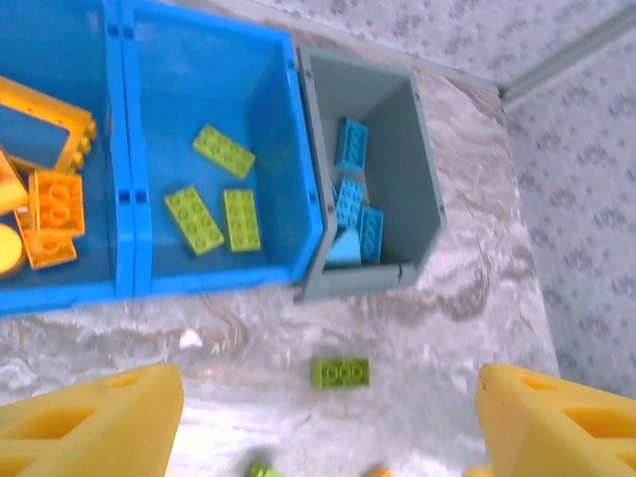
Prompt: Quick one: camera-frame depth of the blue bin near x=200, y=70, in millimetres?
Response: 393

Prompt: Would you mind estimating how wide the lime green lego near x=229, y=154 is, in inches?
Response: 1.2

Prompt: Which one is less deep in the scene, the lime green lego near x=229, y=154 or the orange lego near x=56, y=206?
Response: orange lego

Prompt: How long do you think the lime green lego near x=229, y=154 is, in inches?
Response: 2.5

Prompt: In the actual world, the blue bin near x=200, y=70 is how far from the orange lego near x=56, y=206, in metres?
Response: 0.191

